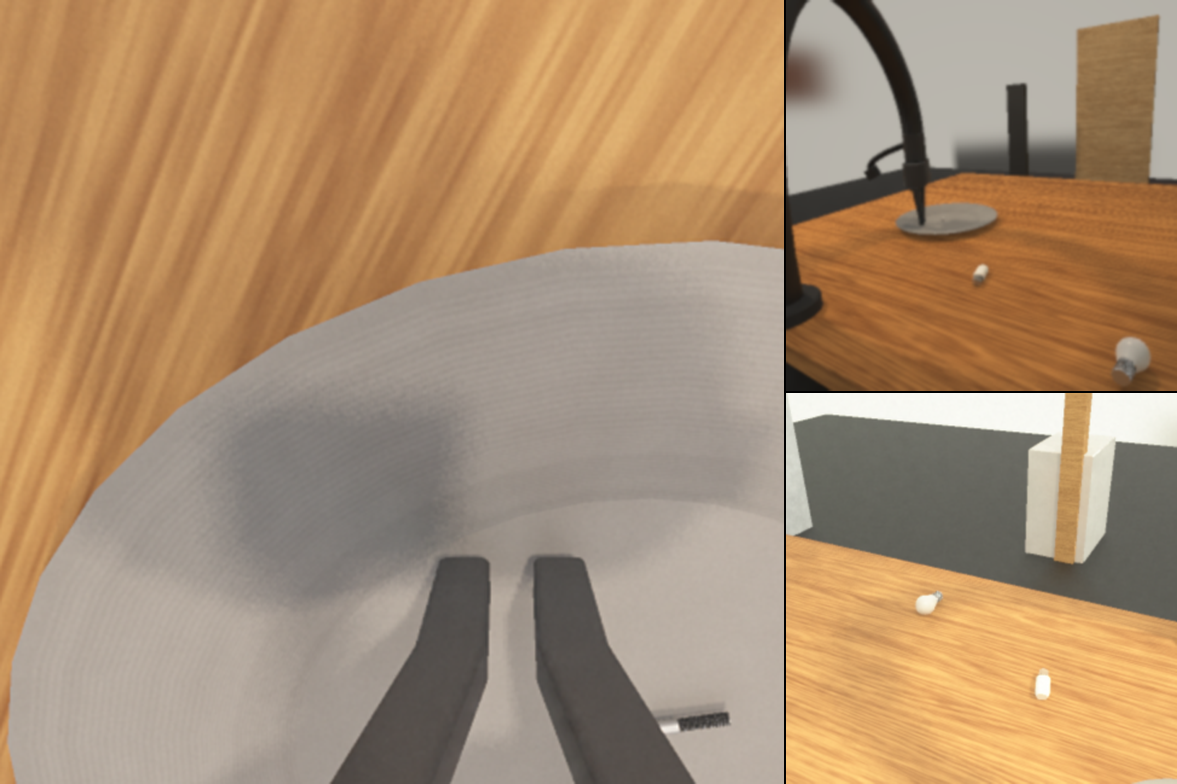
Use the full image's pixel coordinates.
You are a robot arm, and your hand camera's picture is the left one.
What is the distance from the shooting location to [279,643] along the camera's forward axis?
5.88 inches

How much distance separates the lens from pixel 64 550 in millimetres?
132

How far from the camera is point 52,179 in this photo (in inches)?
4.81

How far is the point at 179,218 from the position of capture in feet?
0.403

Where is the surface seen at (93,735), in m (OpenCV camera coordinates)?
(-0.054, 0.064, 0.154)

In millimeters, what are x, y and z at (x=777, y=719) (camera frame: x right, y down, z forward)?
(82, 70, 153)

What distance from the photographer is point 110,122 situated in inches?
4.63

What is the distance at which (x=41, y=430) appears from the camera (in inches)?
5.57

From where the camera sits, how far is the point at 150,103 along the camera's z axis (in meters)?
0.116

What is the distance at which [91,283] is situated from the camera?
0.423 feet

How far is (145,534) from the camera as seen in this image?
0.131 meters

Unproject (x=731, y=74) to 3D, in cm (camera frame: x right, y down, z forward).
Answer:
(4.9, -4.6, 10.5)

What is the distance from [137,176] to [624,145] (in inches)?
2.83

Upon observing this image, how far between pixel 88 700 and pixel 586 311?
0.374ft
